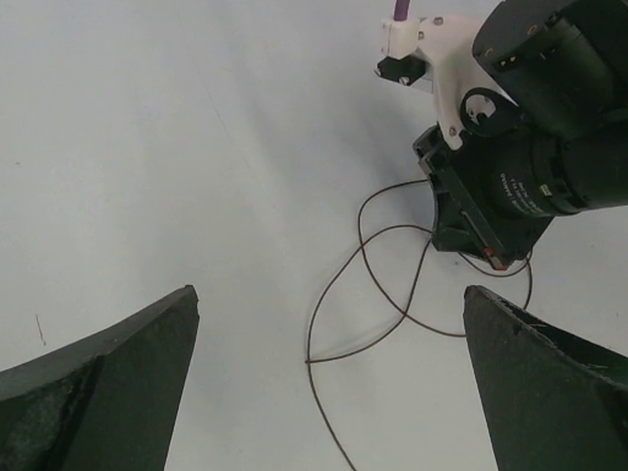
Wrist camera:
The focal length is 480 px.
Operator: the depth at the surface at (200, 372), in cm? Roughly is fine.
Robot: about 37 cm
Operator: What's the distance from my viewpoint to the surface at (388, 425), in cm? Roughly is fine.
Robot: about 36 cm
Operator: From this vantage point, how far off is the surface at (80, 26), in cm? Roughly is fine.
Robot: about 46 cm
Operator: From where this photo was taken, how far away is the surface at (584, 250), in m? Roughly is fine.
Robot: about 0.41 m
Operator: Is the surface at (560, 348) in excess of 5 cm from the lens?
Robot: yes
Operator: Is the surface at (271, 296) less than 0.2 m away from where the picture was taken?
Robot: no
